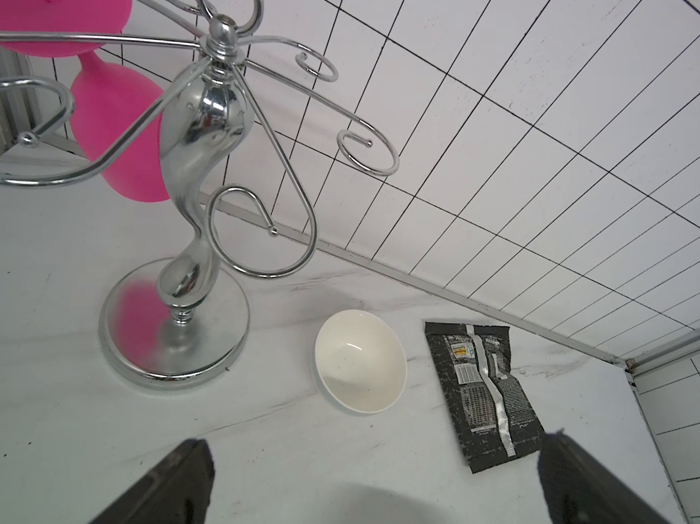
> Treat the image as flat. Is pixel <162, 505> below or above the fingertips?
Below
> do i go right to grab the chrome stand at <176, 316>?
No
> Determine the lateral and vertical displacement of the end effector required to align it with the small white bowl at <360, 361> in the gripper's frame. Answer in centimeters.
Left by 0.7 cm and down by 23.7 cm
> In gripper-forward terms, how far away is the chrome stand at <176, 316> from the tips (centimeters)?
Roughly 24.8 cm
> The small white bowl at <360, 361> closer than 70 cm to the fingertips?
Yes
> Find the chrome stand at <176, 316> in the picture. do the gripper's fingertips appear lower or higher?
Lower
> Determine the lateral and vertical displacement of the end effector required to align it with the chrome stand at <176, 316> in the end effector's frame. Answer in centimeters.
Left by 21.0 cm and down by 14.0 cm
